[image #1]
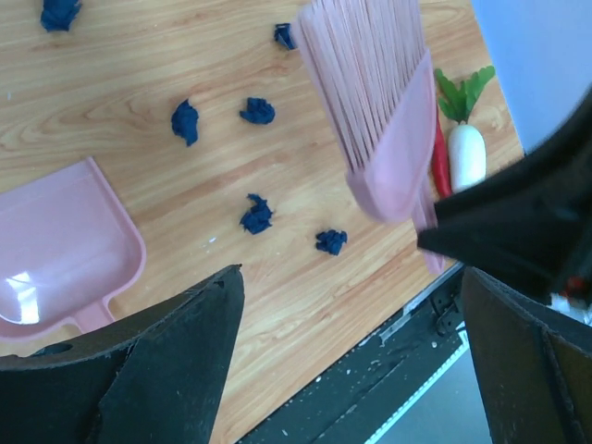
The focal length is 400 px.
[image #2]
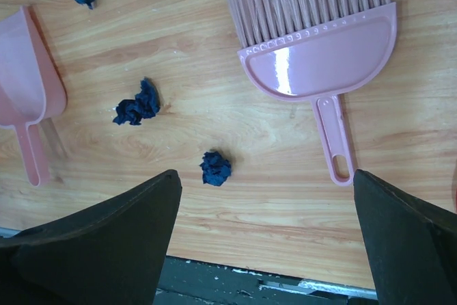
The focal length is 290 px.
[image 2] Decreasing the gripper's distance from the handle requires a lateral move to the right.
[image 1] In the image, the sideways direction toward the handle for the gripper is left.
